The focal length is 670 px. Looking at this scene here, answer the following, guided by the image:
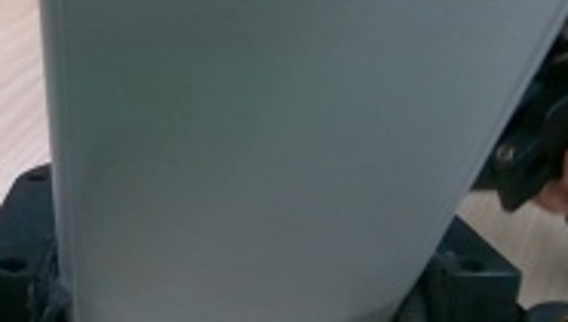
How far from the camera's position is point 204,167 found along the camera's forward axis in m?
0.068

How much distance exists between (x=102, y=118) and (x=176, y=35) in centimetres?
1.1

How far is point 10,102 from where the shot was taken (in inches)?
14.47

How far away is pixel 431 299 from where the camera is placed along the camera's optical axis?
0.289 feet

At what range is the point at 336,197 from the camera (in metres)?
0.074

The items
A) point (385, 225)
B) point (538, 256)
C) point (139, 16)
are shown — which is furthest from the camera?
point (538, 256)

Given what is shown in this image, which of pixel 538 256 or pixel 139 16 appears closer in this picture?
pixel 139 16

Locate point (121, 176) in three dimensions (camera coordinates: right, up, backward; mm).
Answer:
(-17, -2, -67)

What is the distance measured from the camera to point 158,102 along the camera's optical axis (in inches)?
2.46

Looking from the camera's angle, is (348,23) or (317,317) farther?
(317,317)

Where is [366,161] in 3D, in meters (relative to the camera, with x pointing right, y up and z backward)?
(0.008, 0.000, -0.071)

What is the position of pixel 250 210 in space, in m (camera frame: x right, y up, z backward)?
(-0.004, -0.005, -0.073)

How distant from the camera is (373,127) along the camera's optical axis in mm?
69

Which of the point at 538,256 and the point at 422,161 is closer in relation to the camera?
the point at 422,161

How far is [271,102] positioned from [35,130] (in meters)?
0.320

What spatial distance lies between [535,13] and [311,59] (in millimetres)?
20

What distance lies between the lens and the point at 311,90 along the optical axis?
64mm

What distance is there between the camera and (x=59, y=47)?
57mm

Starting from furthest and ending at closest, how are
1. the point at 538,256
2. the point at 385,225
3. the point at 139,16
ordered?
the point at 538,256, the point at 385,225, the point at 139,16

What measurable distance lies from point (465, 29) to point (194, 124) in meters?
0.026

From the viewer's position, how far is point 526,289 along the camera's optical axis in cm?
33.9

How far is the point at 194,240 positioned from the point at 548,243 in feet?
1.059
